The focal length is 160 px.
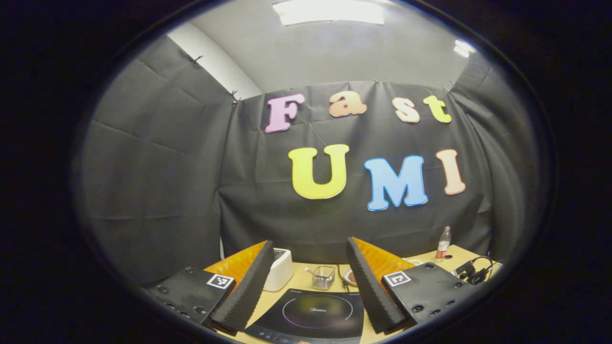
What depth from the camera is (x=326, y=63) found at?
1.636 m

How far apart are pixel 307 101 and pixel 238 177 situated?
781 millimetres

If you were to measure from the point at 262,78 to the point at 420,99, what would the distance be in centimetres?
222.5

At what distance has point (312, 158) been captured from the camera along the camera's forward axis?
887 mm

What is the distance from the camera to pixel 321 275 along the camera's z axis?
1.801ft

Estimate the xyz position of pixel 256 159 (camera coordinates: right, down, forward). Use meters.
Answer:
(-0.331, -0.110, 0.970)

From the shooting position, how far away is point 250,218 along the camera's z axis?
882 millimetres

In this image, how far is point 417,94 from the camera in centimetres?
81.8

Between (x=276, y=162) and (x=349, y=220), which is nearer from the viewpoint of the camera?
(x=349, y=220)

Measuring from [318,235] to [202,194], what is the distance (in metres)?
0.730

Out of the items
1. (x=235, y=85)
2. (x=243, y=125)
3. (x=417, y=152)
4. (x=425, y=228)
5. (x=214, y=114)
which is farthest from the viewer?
(x=235, y=85)

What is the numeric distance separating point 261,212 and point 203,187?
404 mm

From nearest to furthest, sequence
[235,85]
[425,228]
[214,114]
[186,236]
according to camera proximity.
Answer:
[186,236]
[425,228]
[214,114]
[235,85]

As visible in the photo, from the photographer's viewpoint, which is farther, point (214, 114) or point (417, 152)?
point (214, 114)

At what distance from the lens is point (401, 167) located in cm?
75.7

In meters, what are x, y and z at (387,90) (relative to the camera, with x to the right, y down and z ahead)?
(0.624, -0.730, 0.883)

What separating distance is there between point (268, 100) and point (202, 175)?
2.731 ft

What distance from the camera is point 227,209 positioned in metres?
0.894

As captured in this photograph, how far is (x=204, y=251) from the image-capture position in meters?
0.639

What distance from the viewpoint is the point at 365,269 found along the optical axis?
8.5 centimetres

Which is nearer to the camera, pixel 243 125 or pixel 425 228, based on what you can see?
pixel 425 228

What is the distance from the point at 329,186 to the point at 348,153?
0.795 feet

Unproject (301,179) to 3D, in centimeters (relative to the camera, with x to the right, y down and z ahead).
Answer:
(-2.9, 3.6, 87.1)
